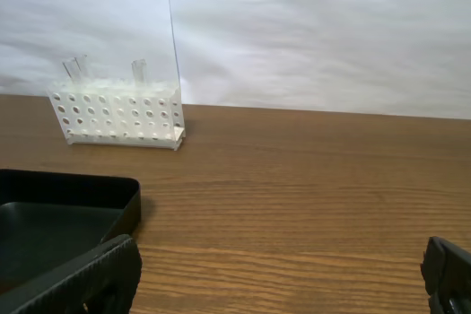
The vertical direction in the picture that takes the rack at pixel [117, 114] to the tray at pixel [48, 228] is down.
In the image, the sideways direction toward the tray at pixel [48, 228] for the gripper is left.
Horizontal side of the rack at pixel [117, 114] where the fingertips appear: right
